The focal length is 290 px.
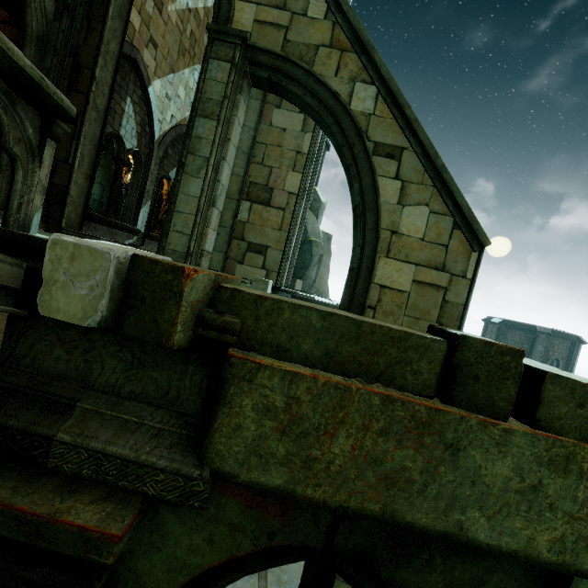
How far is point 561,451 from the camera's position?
1.70m

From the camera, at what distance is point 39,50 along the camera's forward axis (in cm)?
588

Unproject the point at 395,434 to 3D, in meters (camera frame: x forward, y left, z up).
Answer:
(1.72, -0.59, -0.82)

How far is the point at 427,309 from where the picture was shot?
5.77m

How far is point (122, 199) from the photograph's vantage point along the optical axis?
14.3 meters

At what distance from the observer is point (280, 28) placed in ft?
18.8

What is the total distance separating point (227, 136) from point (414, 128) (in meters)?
3.63

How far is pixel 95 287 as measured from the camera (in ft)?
5.29

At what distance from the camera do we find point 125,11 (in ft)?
21.2

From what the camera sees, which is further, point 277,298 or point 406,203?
point 406,203

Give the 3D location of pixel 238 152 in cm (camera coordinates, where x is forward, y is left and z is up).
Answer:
(993, 188, 476)

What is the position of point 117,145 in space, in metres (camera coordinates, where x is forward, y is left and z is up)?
(8.70, 5.24, 4.39)

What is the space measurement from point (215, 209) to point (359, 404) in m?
5.30

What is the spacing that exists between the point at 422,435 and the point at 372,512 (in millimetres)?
549

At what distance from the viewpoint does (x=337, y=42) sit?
5.70 m

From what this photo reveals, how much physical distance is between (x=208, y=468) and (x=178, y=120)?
13.0 meters

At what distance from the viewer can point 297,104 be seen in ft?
20.5

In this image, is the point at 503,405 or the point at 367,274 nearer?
the point at 503,405

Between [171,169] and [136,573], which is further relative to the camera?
[171,169]

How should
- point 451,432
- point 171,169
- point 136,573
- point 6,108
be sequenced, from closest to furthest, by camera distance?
1. point 451,432
2. point 6,108
3. point 136,573
4. point 171,169

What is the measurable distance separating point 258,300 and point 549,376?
1784 mm

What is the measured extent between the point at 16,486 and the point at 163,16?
40.9 feet

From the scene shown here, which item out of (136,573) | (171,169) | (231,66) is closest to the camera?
(136,573)
